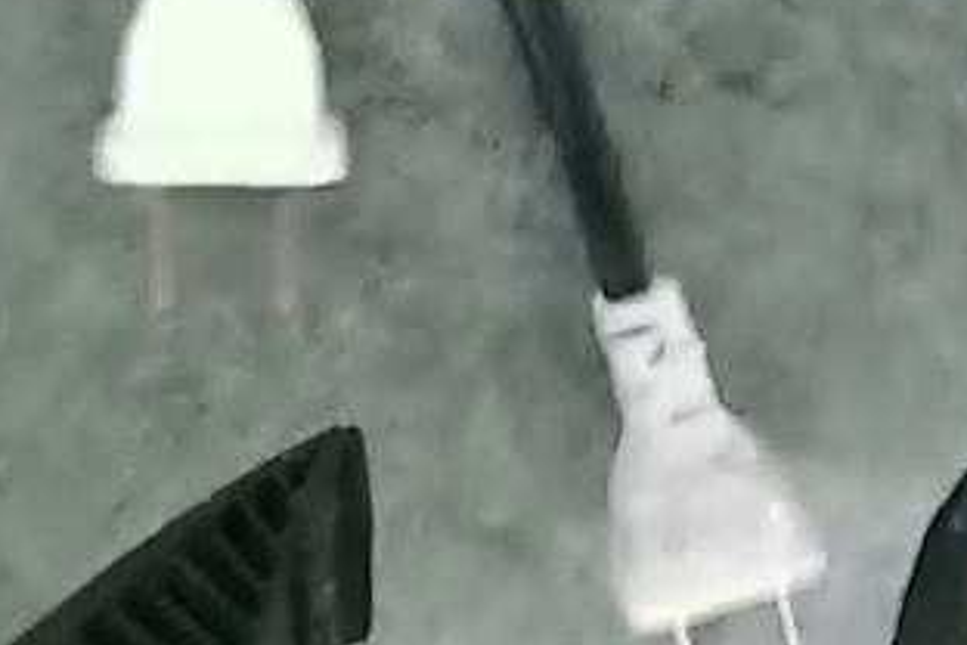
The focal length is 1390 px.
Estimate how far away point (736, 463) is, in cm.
15.9
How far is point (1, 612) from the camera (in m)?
0.168
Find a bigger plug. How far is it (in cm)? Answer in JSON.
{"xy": [218, 23], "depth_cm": 13.6}
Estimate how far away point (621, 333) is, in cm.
15.9
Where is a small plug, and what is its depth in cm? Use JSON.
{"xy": [698, 497], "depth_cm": 15.8}
